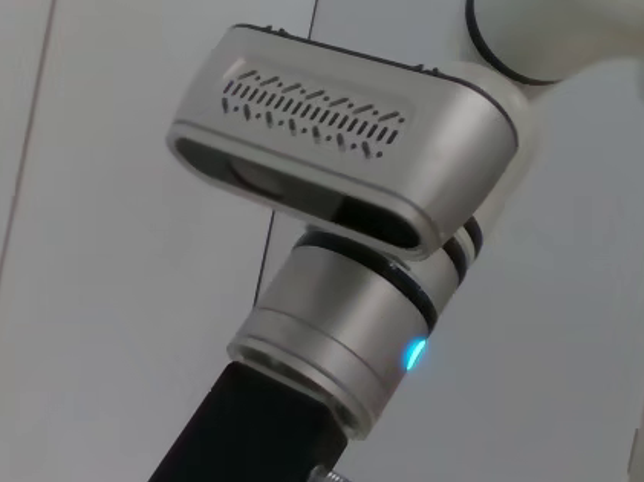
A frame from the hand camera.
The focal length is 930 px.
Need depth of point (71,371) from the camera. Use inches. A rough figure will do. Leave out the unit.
27
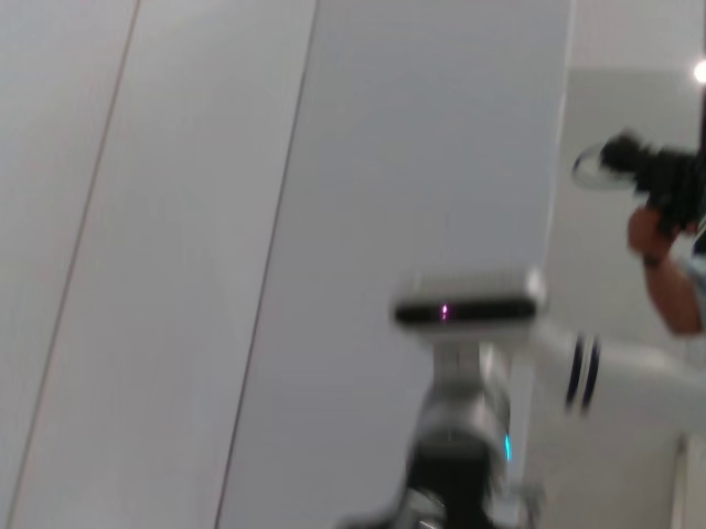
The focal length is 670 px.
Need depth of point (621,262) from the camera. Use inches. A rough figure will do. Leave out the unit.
61
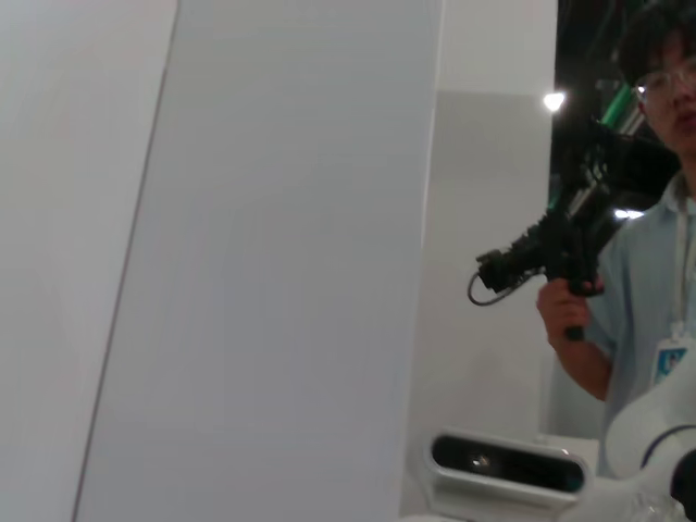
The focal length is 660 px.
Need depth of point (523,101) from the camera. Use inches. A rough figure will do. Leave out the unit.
65
